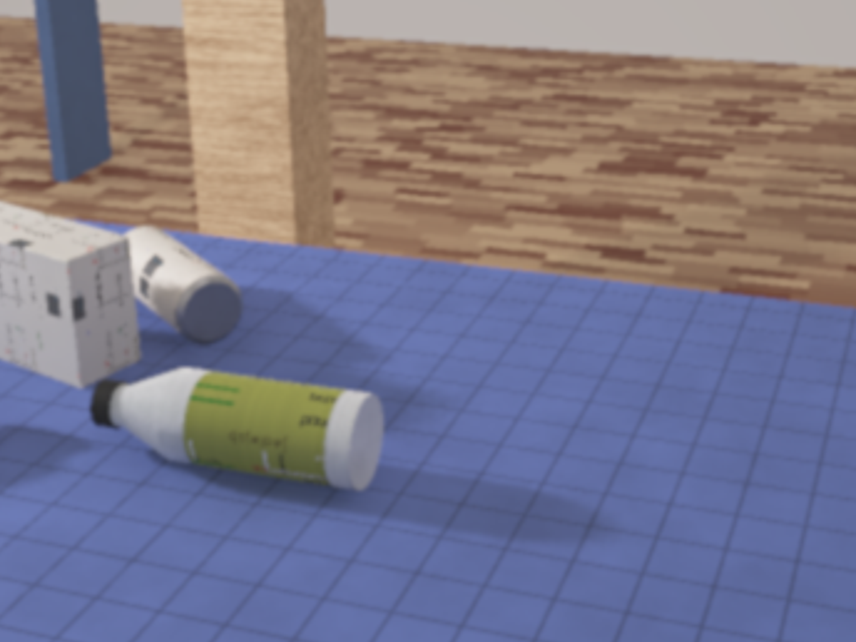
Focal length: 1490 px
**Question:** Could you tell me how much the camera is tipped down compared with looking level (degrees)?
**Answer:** approximately 23 deg

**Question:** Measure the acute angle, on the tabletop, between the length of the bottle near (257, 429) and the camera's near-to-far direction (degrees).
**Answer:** approximately 71 deg

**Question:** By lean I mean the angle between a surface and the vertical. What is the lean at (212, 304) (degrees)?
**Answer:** approximately 0 deg

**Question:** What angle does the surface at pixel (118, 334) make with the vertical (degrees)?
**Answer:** approximately 0 deg

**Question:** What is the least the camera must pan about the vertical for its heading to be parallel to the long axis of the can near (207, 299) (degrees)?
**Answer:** approximately 32 deg

